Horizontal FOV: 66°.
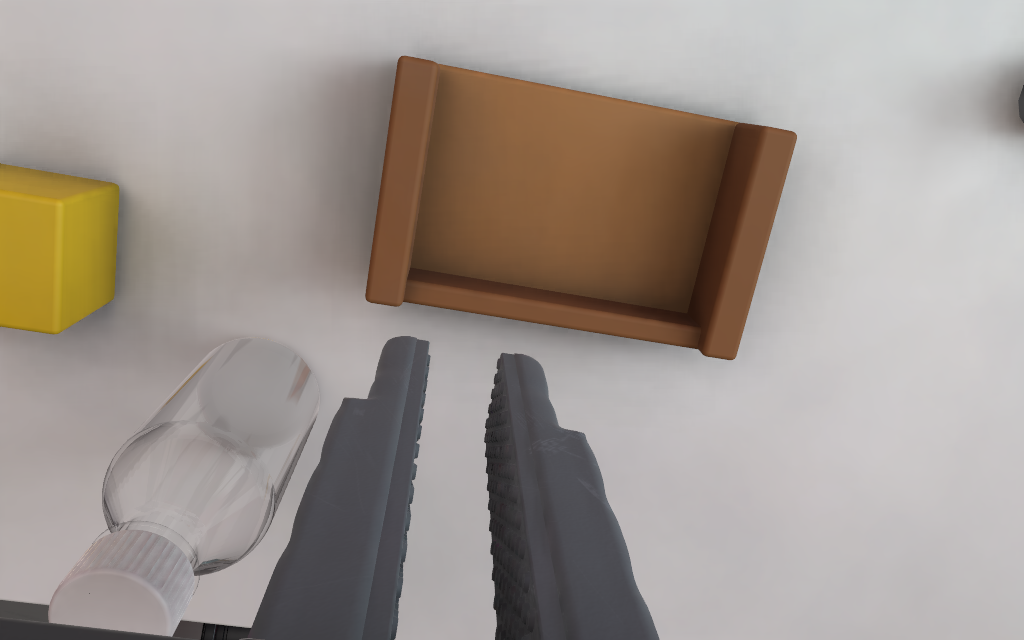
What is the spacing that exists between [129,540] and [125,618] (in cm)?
1.7

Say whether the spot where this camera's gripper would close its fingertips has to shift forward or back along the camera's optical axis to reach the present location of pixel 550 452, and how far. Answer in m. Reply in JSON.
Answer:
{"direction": "back", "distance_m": 0.058}

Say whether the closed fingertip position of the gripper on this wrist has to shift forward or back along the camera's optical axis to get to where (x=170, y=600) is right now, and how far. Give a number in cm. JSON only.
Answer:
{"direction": "back", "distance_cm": 3.7}

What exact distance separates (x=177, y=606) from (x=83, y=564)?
0.071ft

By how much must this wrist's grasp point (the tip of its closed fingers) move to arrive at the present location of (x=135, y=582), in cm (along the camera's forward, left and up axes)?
(-4.1, 6.5, -3.7)

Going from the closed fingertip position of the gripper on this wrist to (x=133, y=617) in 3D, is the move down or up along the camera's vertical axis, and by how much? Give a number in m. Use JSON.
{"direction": "down", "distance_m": 0.046}

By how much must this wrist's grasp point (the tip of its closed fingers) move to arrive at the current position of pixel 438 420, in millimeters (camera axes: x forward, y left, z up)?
(93, 14, -20)

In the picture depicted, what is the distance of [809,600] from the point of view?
335 mm

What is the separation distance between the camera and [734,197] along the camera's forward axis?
25.6cm

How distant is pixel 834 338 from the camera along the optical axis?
0.30 metres

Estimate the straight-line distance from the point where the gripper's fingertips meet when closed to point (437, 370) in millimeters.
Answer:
89

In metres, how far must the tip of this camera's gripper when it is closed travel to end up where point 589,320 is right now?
0.07

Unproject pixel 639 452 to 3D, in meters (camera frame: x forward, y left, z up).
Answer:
(0.310, -0.050, -0.052)

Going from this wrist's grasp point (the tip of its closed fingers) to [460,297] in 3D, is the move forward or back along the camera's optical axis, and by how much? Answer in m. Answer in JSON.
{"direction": "forward", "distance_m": 0.051}

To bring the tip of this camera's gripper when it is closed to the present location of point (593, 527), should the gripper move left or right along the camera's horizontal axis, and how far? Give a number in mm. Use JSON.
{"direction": "right", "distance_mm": 27}

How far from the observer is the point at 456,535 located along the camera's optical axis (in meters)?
0.32

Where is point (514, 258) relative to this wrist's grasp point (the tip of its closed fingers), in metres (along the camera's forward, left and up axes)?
(0.069, -0.015, 0.039)

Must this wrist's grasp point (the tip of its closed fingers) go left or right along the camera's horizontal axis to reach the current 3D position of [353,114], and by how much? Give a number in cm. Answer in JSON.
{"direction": "left", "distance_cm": 3.9}

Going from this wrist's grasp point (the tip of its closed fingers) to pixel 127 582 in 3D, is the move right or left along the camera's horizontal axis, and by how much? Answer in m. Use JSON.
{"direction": "left", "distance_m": 0.067}

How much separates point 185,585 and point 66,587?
0.078ft
